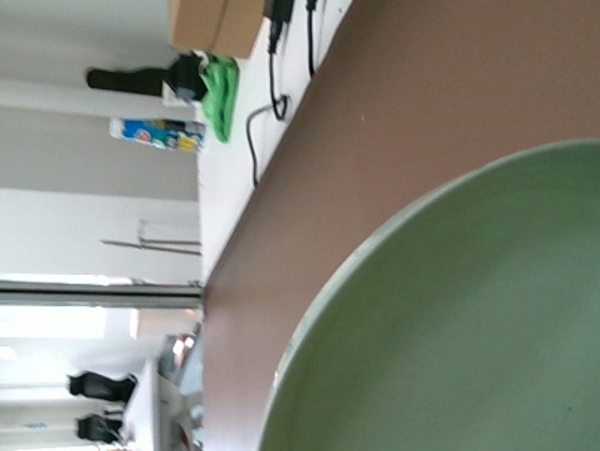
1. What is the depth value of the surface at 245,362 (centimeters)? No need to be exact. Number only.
88
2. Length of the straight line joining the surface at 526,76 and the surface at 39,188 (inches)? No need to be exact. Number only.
98
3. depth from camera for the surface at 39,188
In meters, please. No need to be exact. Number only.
2.49
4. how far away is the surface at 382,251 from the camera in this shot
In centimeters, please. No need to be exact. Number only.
14
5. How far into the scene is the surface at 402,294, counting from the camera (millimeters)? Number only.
161
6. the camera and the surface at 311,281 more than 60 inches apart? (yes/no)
No.
